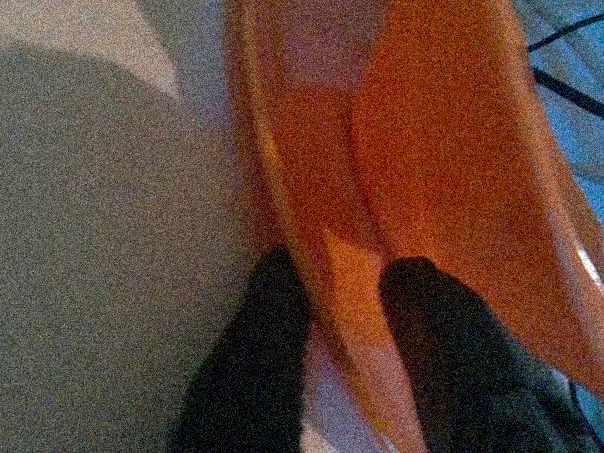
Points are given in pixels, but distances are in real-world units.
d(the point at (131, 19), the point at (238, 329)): 0.069m
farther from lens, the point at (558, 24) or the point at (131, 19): the point at (558, 24)
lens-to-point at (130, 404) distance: 0.072m
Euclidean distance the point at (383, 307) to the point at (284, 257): 0.022m
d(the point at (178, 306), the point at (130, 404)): 0.019m
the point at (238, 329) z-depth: 0.072m
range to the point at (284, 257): 0.091m
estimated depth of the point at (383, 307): 0.090m
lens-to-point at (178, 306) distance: 0.084m
